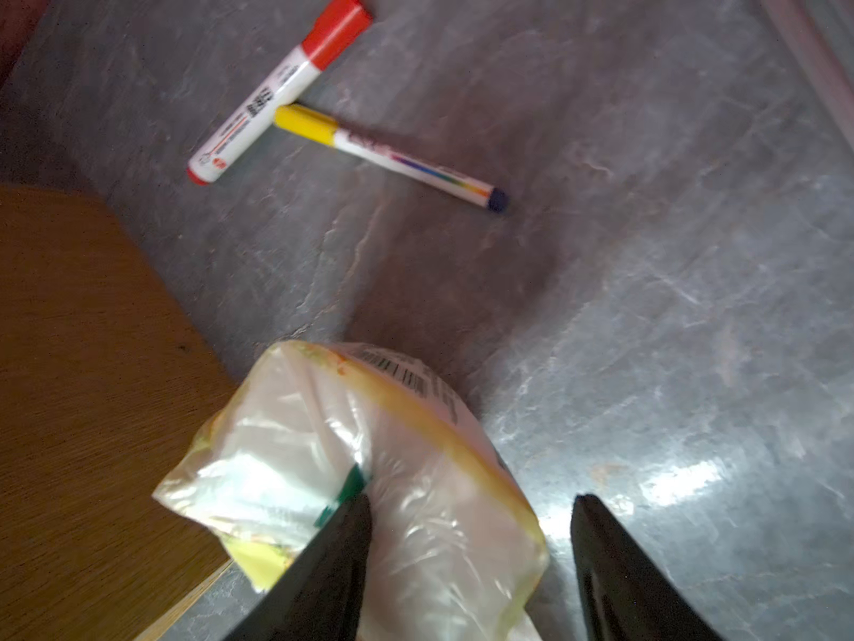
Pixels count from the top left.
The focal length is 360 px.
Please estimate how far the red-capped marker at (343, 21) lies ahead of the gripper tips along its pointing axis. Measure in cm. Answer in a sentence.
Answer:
Only counting the approach direction, the red-capped marker at (343, 21) is forward of the fingertip plane by 16.0 cm.
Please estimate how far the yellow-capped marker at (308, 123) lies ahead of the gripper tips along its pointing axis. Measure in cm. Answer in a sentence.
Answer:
Only counting the approach direction, the yellow-capped marker at (308, 123) is forward of the fingertip plane by 15.7 cm.
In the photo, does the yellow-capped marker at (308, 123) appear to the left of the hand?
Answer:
yep
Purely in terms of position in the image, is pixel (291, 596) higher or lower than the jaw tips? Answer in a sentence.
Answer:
Pixel (291, 596) is lower in the image.
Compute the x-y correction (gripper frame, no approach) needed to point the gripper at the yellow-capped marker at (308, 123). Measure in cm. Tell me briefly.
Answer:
It's 8.9 cm to the left and 8.7 cm up.
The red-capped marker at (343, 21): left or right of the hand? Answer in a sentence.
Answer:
Compared with the jaws, the red-capped marker at (343, 21) is off to the left.
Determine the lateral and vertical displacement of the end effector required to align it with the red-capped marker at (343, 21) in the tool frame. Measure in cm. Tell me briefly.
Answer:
You'd move 6.4 cm to the left and 13.0 cm up.
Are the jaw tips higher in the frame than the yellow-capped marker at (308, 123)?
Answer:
Nope.
